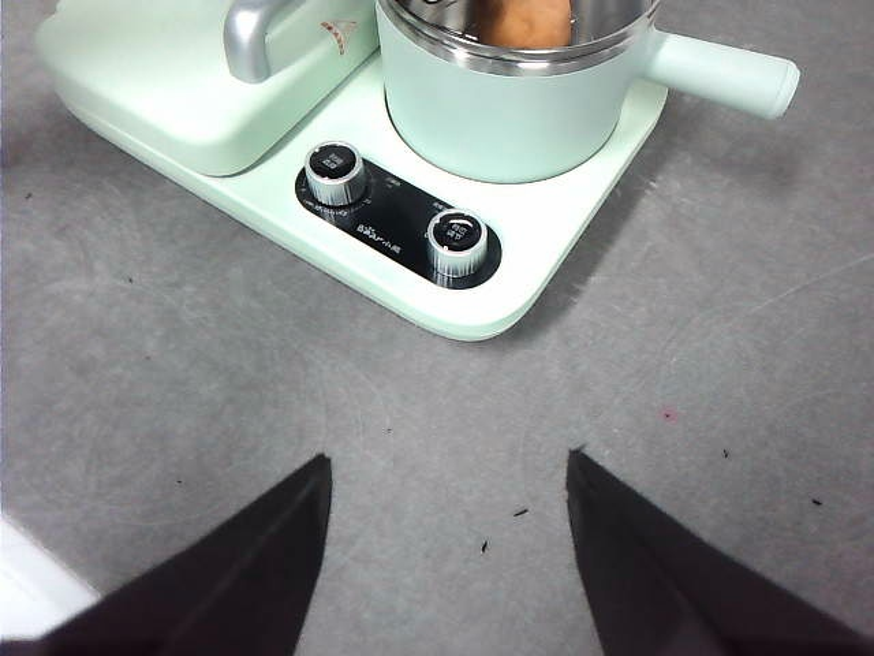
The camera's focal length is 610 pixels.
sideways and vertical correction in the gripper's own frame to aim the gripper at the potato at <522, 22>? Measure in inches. 1.5in right, then 4.1in up
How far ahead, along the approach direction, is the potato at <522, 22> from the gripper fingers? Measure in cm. roughly 26.0cm
